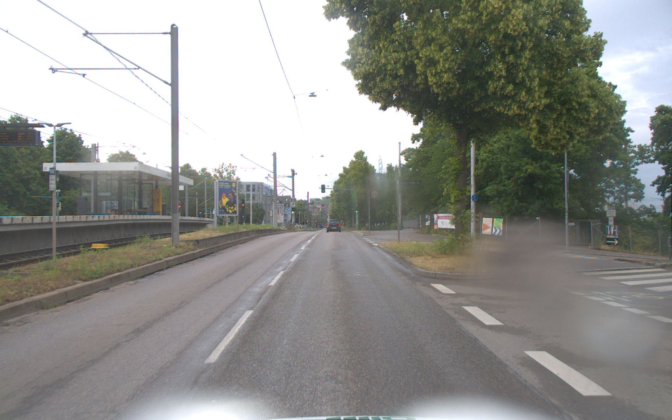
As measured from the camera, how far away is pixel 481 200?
39.9 metres

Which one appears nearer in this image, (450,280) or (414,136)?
(450,280)

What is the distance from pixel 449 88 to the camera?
48.5ft

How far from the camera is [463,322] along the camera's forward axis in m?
7.75

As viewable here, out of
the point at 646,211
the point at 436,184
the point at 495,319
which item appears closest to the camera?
the point at 495,319

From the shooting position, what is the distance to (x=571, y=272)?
15.8m

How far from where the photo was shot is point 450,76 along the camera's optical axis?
14371 mm

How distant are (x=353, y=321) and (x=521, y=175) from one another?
29.0 m

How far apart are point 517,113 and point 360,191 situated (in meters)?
64.9

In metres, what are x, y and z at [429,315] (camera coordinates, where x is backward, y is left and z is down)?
(-8.18, -1.28, 1.51)

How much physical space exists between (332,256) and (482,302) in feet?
32.9

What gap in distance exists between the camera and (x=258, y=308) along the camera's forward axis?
8.75 meters

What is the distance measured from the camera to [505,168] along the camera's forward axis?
34.7 meters

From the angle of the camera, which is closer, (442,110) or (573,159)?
(442,110)

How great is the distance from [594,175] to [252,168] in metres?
31.8

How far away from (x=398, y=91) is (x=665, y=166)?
34.6m

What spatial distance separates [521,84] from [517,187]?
21.4 metres

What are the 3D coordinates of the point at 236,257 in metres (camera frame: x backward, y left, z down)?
(-19.40, 3.60, 1.65)

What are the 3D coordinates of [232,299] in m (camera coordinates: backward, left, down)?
(-9.93, 1.92, 1.55)

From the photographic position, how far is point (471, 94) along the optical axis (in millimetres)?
15557

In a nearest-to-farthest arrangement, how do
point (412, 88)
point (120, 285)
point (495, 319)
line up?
point (495, 319) < point (120, 285) < point (412, 88)

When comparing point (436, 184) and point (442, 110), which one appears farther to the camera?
point (436, 184)

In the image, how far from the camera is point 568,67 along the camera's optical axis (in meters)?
15.7
